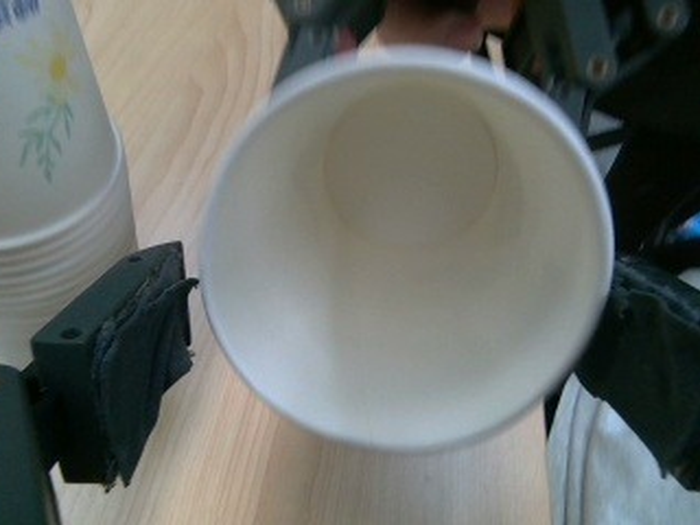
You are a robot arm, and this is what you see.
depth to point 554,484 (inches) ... 9.6
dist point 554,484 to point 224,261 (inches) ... 9.2
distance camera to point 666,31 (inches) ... 4.9
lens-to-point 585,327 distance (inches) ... 3.2
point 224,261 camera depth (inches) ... 3.3
